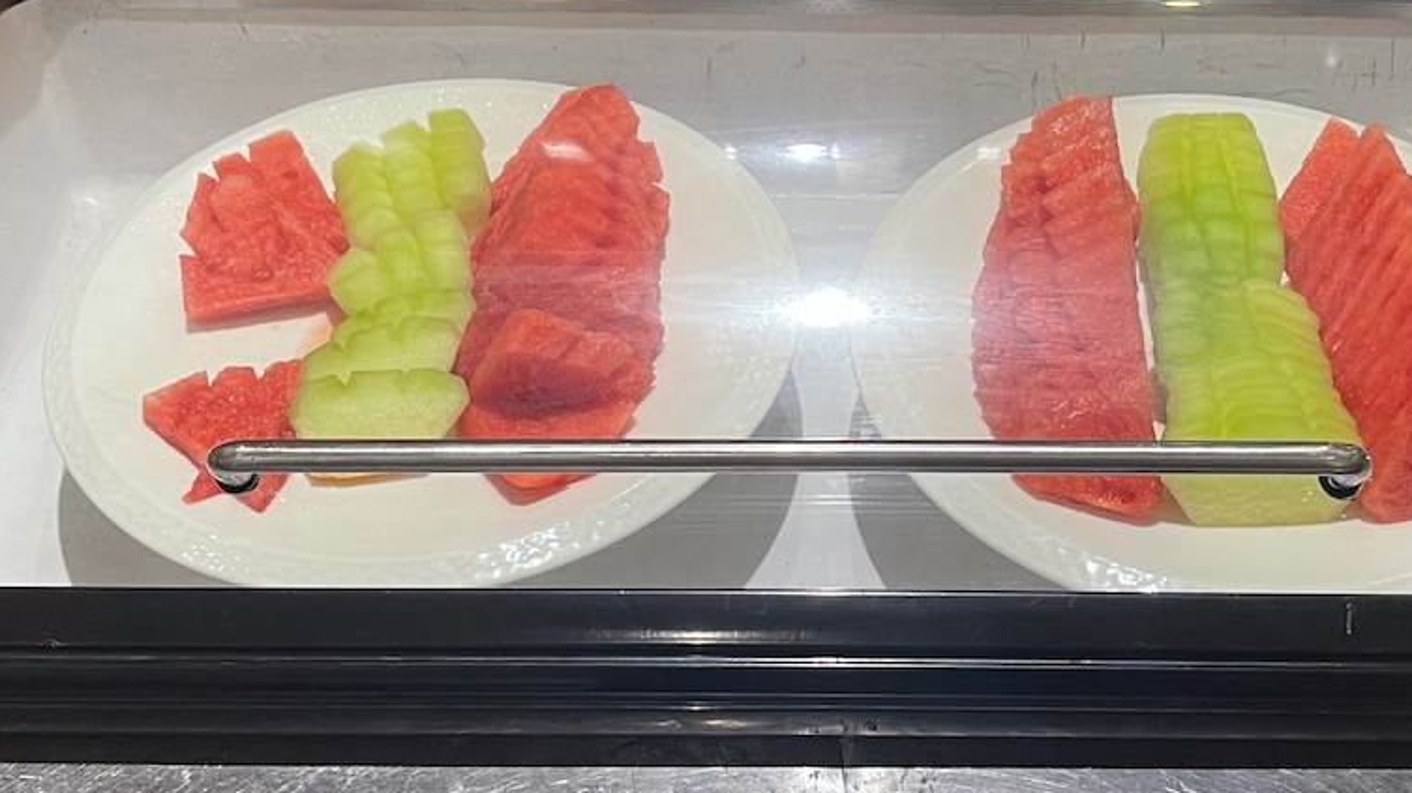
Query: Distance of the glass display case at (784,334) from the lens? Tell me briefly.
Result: Looks like 90.7 centimetres.
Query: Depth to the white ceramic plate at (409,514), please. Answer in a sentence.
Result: It's 86.5 centimetres away.
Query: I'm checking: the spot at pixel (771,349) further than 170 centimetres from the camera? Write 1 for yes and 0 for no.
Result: 0
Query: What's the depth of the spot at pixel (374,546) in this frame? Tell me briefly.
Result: Looks like 85.6 centimetres.
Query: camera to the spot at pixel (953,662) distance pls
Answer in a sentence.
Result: It's roughly 82.1 centimetres from the lens.
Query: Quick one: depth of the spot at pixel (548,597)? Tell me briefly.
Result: About 82.8 centimetres.
